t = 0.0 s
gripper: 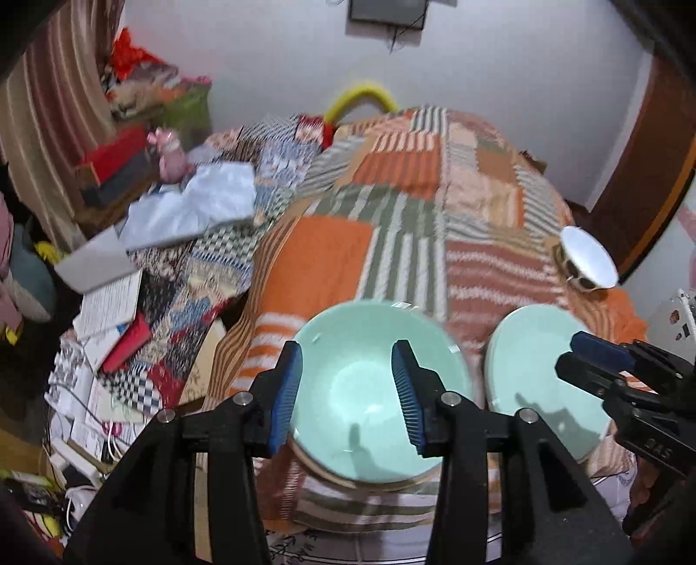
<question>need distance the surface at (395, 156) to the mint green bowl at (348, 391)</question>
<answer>49.4 cm.</answer>
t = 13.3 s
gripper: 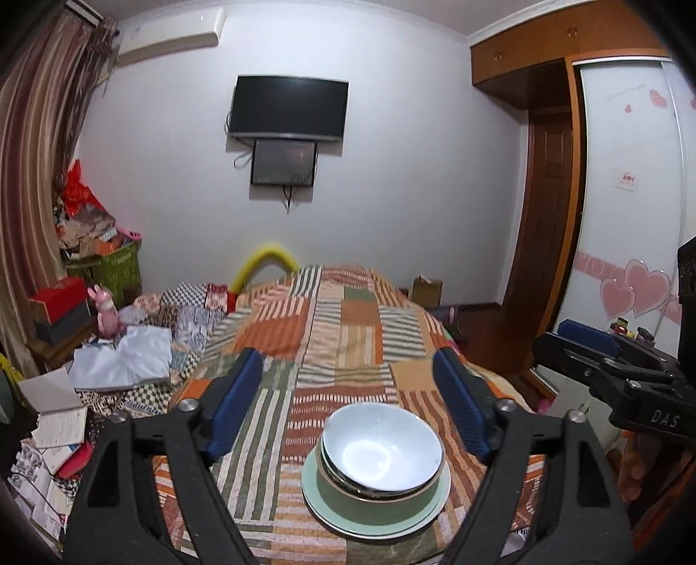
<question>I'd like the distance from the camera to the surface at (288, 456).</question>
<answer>32.2 cm.</answer>
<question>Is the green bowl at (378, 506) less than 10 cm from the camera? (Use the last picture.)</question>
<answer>No.</answer>
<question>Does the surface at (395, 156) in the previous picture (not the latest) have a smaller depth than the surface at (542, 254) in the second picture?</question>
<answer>Yes.</answer>
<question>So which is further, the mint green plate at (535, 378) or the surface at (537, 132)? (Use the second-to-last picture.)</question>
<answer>The surface at (537, 132).</answer>
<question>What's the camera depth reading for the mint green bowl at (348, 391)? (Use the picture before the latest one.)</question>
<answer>20.5 cm.</answer>
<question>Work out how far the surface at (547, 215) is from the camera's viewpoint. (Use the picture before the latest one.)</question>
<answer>49.2 cm.</answer>
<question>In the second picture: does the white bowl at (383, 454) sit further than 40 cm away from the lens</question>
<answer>No.</answer>
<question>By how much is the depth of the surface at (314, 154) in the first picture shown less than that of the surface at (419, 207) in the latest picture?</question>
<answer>98.7 cm.</answer>
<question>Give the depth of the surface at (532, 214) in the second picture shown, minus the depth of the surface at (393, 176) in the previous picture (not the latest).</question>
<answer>144.3 cm.</answer>
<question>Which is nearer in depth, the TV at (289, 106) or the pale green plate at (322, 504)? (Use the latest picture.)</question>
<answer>The pale green plate.</answer>
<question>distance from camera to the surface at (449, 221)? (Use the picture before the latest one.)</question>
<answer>40.4 cm.</answer>
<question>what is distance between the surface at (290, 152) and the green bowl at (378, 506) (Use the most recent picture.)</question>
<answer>168.5 cm.</answer>
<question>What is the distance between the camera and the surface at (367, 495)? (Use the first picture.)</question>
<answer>16.0 cm.</answer>
